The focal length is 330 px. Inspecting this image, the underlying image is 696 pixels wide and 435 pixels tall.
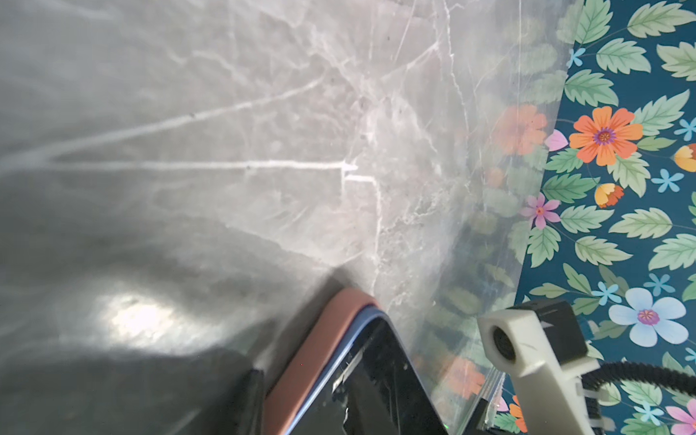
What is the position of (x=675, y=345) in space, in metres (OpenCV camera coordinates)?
(0.500, 0.182, 0.582)

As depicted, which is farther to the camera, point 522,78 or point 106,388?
point 522,78

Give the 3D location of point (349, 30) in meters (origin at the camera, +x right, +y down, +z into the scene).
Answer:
(0.000, -0.052, 0.096)

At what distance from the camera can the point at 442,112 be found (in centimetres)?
16.8

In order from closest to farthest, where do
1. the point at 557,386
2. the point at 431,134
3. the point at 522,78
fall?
the point at 431,134 < the point at 557,386 < the point at 522,78

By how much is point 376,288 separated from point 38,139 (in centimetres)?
12.9

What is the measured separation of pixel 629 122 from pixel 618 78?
0.216 feet

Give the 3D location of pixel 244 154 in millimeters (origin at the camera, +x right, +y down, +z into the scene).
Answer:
(-25, -14, 74)

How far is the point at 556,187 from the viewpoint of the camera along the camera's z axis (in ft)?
2.074

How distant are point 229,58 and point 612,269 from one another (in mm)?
722

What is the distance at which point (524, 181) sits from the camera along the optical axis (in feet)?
1.438

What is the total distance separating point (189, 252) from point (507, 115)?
0.287 metres

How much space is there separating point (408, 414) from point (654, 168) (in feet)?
2.016

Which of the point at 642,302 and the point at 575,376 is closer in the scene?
the point at 575,376

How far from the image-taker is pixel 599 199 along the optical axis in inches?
23.77

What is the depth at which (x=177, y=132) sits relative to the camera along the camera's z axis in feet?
0.197

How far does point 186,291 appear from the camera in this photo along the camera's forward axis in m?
0.070

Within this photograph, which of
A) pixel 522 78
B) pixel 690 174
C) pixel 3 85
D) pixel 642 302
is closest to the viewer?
pixel 3 85

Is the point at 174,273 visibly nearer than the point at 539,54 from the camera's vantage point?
Yes

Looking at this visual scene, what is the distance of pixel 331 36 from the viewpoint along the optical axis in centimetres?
8.9

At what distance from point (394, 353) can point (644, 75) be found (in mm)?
647

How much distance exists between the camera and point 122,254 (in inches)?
2.23

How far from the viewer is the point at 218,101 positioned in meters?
0.066
